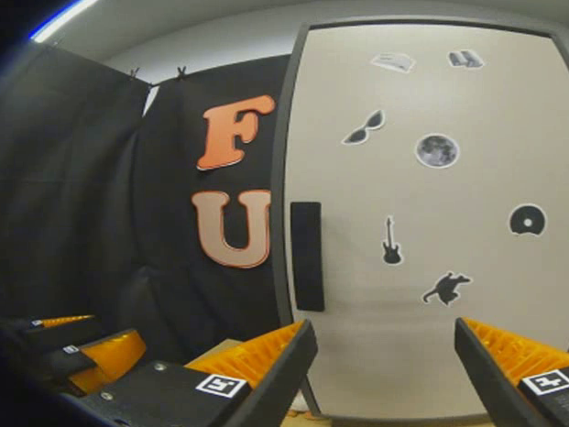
How far is the door handle @ 307,256 from me, looking through this camera? Report lengths in inches. Digits only. 10.7
Compute the depth of the surface at 293,87 in camera coordinates. Report lengths in inches. Digits only. 11.9
distance camera the surface at 300,217
Report lengths in inches. Digits only. 10.8
Depth reading at the surface at 503,168? Report lengths in inches. Digits only. 8.3
I'm trying to figure out if the surface at 539,250 or the surface at 487,51 is closer to the camera. Which? surface at 539,250
Distance, the surface at 293,87 to the door handle @ 307,256? Report lengths in inches. Digits only. 8.1
Find the distance between the surface at 510,209 and the camera. Report lengths in inches. Digits only. 8.1
Distance from the surface at 359,226 to the surface at 539,250? Report lengths in inches. Digits only. 7.0
